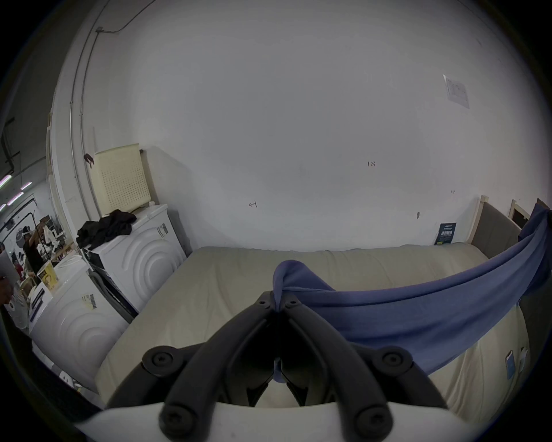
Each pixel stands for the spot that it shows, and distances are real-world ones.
**Question:** How far is the spot at pixel column 236, row 97 from the spot at pixel column 366, row 276? A rough figure will do.
**Answer:** 107 centimeters

**Question:** From this vantage point, how far off is the spot at pixel column 203, row 339? A rough figure will do.
**Answer:** 46 centimeters

**Question:** Identify whichever of the spot at pixel column 352, row 196 and the spot at pixel column 367, row 278 lies farther from the camera.
**Answer:** the spot at pixel column 352, row 196

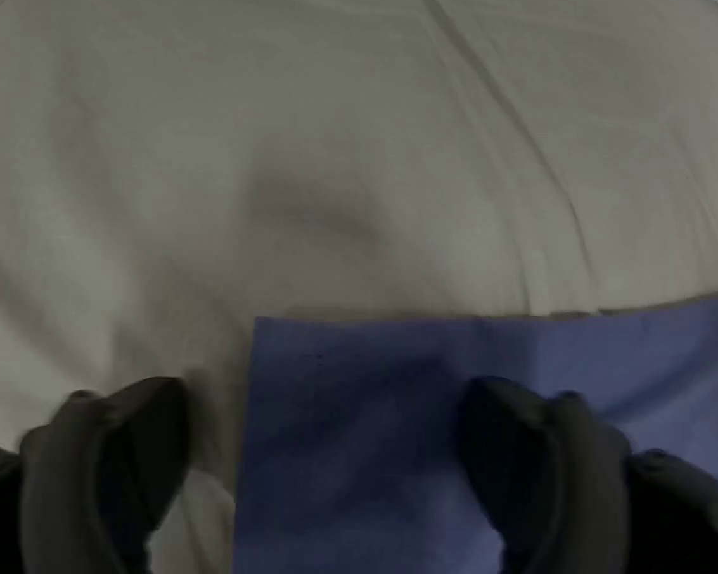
**Question:** How far is the spot at pixel column 208, row 229 from the spot at pixel column 23, row 151? A rough figure will do.
**Answer:** 11 centimeters

**Question:** From this vantage point, how far off is the spot at pixel column 461, row 294? A rough figure will do.
**Answer:** 11 centimeters

**Question:** Identify whichever of the spot at pixel column 131, row 45 and the spot at pixel column 208, row 229 lies farther from the camera.
**Answer:** the spot at pixel column 131, row 45

